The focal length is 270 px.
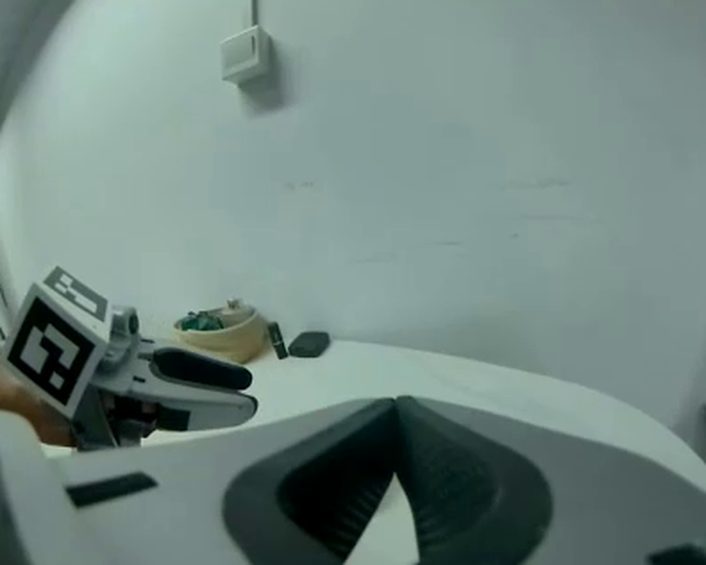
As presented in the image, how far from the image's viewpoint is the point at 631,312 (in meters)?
0.375

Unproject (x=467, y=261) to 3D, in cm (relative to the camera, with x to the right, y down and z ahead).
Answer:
(20.1, -3.5, 44.7)

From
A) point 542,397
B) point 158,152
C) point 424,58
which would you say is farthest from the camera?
point 158,152

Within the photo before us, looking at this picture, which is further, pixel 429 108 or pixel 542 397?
pixel 429 108

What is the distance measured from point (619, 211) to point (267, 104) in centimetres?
68.5

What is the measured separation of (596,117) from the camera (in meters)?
0.295

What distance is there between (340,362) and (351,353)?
0.032 m

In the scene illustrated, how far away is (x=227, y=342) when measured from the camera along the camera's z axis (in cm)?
52.2

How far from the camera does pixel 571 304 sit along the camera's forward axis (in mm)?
412

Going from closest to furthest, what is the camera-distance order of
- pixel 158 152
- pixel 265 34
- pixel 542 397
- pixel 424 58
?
pixel 542 397, pixel 424 58, pixel 265 34, pixel 158 152

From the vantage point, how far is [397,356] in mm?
481

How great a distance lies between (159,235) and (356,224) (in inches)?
21.40

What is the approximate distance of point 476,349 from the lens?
494mm

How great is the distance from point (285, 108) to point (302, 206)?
191mm

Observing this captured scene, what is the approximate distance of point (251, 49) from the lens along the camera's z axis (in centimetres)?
38.2

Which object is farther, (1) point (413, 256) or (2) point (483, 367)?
(1) point (413, 256)

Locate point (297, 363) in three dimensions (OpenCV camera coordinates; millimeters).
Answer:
(-108, 157, 515)

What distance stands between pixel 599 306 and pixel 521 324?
165 mm

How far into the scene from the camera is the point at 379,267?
49.8 centimetres

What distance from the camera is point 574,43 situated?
261mm

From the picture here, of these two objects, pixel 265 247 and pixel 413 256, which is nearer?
pixel 413 256

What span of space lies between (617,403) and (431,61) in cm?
58.8

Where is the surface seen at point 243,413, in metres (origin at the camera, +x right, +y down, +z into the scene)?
(-0.088, 0.105, 0.203)
